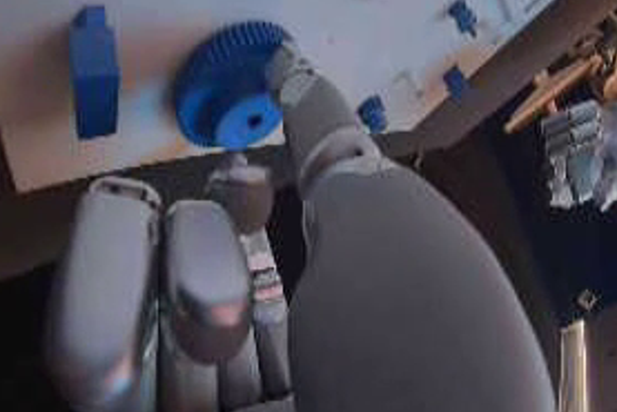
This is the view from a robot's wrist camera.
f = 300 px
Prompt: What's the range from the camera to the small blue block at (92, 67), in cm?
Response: 6

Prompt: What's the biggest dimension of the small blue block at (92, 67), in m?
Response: 0.03

